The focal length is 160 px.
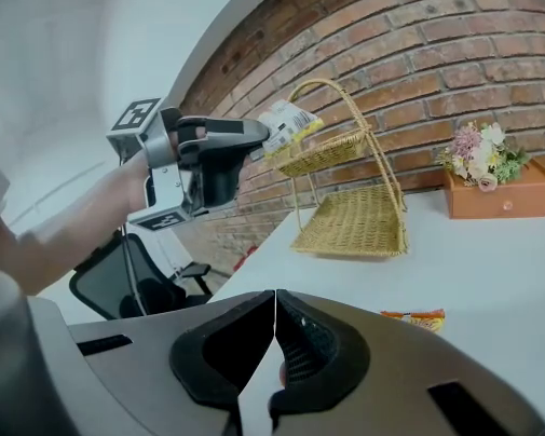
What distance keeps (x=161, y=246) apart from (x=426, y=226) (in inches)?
113.09

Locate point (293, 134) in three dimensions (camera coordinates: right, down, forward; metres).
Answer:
(0.025, -0.104, 0.188)

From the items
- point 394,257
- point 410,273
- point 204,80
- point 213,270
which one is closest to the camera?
point 410,273

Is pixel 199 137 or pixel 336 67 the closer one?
pixel 199 137

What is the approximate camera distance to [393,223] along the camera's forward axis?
11.49 inches

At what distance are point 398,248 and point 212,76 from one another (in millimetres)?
829

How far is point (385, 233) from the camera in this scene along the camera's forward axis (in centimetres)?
29.0

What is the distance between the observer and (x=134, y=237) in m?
0.862

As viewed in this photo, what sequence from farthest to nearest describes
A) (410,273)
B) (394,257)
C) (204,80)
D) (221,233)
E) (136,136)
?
(221,233), (204,80), (394,257), (410,273), (136,136)

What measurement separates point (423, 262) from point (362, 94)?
40.9 cm

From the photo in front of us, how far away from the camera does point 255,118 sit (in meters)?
0.535

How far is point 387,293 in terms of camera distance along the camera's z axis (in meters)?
0.208

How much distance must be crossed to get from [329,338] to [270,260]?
38.9 cm

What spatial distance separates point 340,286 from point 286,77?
56.7cm

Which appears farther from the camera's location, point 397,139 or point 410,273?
point 397,139

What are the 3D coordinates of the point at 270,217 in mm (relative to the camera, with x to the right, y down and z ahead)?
(-10, -2, 787)

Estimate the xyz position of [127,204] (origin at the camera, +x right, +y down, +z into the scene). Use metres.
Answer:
(-0.158, -0.014, 0.144)

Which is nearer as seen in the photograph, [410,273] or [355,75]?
[410,273]

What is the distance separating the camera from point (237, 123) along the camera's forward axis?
0.169 meters

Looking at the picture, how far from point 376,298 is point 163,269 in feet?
9.173

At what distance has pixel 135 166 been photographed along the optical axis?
145mm

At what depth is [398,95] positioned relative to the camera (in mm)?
272

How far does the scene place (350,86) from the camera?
32.5 cm
